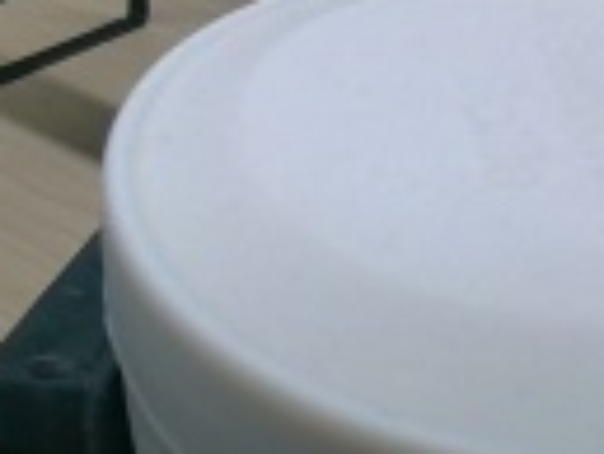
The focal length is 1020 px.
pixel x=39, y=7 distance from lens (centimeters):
61
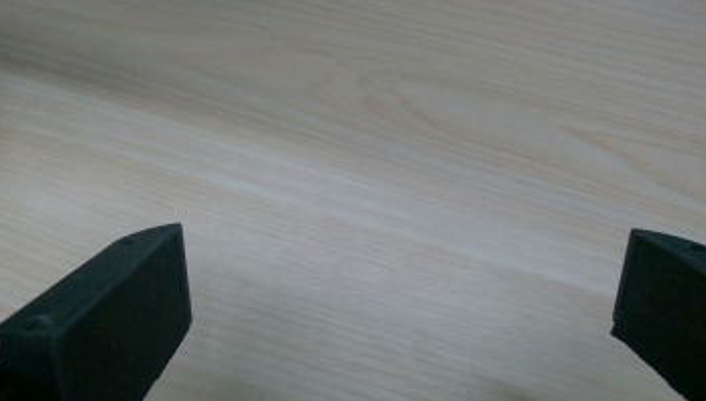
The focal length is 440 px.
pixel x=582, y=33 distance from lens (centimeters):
27
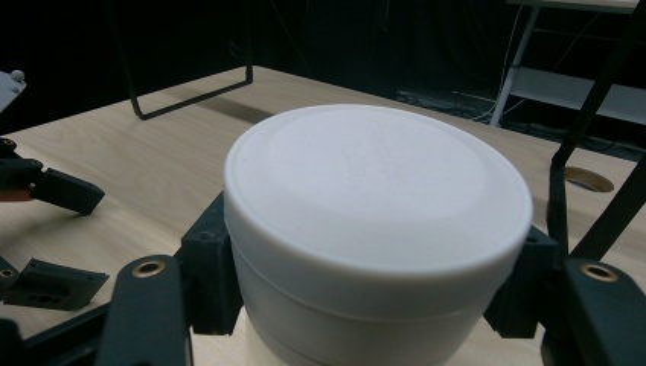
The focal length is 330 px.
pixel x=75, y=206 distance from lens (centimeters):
25
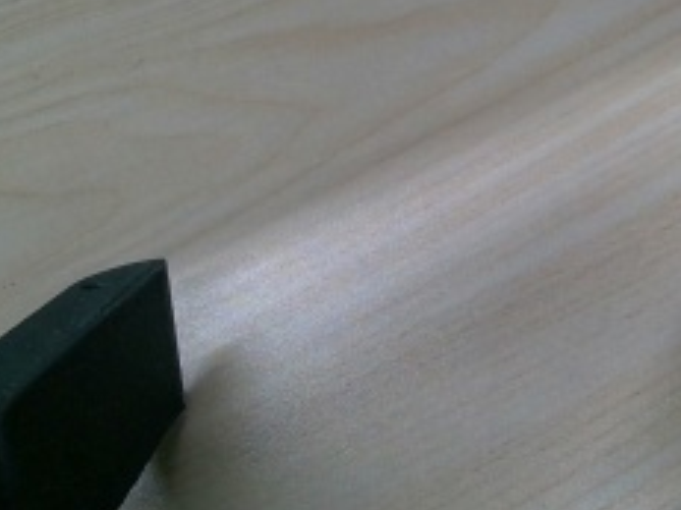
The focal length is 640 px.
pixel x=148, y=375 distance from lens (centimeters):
10
